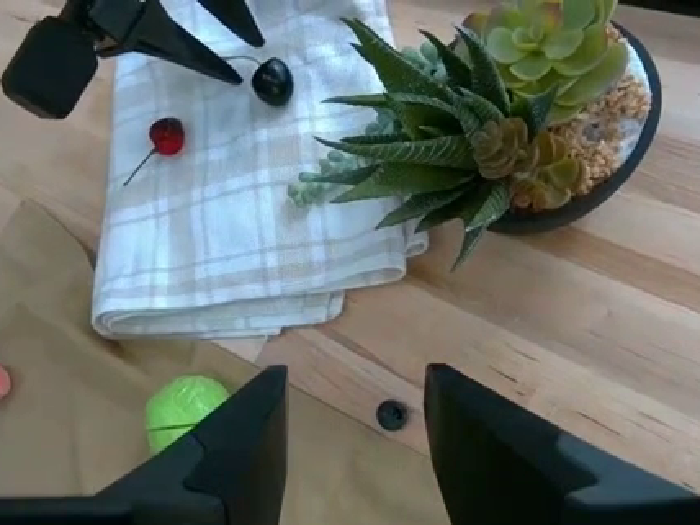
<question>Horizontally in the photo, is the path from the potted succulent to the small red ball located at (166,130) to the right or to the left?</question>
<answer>left</answer>
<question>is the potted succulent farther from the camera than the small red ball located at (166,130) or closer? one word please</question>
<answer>closer</answer>
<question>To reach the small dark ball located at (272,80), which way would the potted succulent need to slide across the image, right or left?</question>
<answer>left</answer>
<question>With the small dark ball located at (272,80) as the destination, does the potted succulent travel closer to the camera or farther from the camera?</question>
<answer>farther</answer>
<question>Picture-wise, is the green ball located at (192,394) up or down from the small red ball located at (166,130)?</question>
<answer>down</answer>
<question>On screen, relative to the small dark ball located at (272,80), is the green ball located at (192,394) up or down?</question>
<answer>down</answer>
